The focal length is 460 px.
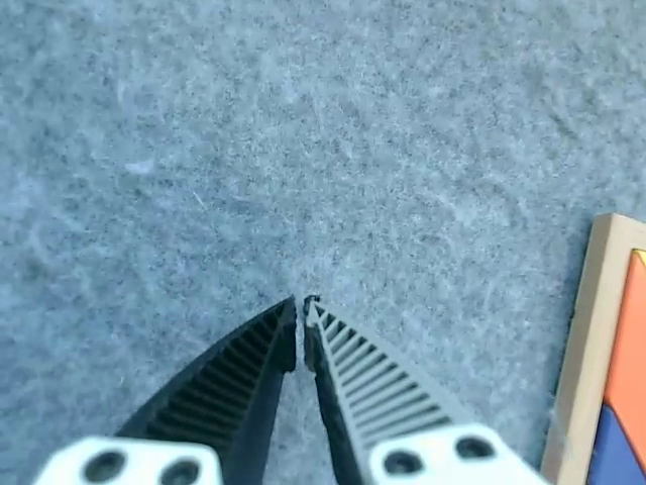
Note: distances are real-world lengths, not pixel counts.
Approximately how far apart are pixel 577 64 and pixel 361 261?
0.378ft

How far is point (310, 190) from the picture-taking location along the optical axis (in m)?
0.152

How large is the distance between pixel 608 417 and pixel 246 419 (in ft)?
0.465

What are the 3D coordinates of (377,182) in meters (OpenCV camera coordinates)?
(0.022, -0.019, 0.157)

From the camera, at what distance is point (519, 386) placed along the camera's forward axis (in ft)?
0.546

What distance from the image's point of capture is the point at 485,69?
168 mm

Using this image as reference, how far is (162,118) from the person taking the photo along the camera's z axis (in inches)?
5.59

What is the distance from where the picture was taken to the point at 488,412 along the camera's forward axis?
0.534ft

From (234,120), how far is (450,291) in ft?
0.308

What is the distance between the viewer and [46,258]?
134 millimetres

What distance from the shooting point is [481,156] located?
16.7 centimetres

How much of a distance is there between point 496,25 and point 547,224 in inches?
2.98

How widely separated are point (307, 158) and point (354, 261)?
0.124ft

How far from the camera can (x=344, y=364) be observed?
9.7 centimetres

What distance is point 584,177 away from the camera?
176 millimetres

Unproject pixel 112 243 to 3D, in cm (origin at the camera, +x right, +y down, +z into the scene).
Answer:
(-6.0, 0.2, 13.8)

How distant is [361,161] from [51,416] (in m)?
0.122

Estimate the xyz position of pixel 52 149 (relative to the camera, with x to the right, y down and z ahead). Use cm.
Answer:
(-7.7, -2.6, 13.5)
